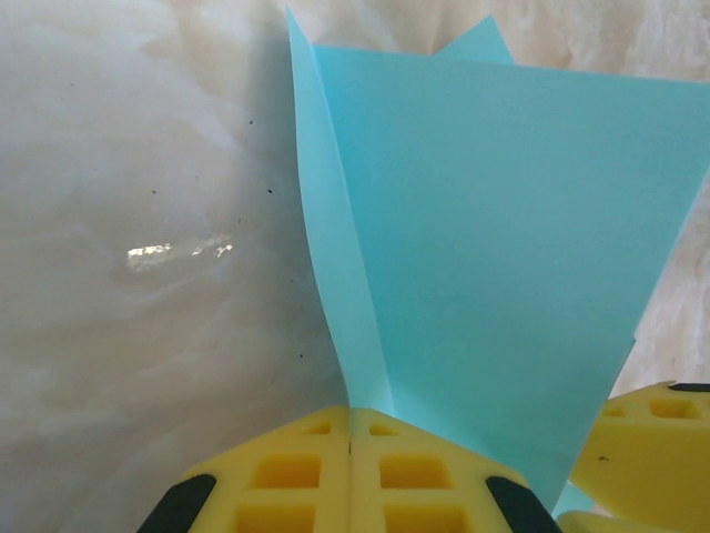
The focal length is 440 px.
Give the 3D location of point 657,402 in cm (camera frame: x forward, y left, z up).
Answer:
(9.9, -7.1, -3.0)

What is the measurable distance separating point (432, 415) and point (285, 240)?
0.058 metres

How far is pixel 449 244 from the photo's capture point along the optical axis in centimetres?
10.2

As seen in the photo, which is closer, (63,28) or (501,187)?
(63,28)

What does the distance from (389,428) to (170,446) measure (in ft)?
0.146

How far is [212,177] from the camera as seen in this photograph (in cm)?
8.9

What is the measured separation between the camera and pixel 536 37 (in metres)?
0.147

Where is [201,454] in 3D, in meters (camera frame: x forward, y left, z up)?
(0.091, 0.031, -0.039)

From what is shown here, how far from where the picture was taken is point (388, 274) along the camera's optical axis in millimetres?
109

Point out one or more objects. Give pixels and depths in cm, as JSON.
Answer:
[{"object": "paper plane", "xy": [487, 222], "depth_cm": 9.8}]

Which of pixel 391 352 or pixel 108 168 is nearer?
pixel 108 168

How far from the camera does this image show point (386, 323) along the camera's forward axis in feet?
0.365

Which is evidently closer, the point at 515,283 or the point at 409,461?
the point at 409,461

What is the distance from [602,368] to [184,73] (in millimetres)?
109

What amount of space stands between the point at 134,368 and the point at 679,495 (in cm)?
11.8

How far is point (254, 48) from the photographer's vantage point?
0.092 m

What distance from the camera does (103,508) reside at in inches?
3.20

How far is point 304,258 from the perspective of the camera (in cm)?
10.2
